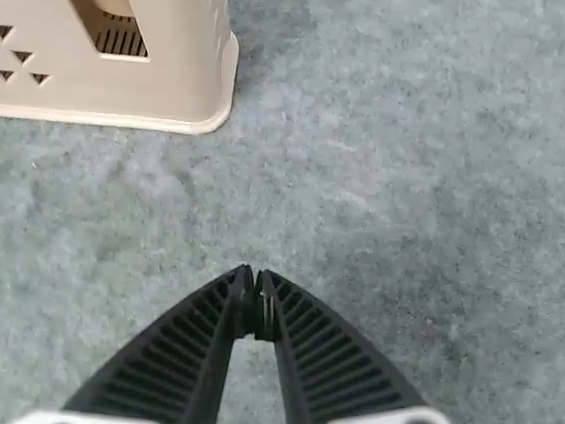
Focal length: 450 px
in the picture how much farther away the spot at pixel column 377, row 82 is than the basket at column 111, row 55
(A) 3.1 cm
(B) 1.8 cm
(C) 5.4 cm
(C) 5.4 cm
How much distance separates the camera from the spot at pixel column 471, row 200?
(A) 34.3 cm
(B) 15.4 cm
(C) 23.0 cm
(C) 23.0 cm
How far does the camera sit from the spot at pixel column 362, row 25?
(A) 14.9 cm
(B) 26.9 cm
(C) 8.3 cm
(B) 26.9 cm
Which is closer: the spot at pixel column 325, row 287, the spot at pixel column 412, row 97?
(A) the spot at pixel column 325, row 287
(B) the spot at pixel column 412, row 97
(A) the spot at pixel column 325, row 287
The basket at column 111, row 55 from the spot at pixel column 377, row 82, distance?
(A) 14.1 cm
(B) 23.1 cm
(A) 14.1 cm
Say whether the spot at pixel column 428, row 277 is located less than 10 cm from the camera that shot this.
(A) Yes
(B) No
(B) No
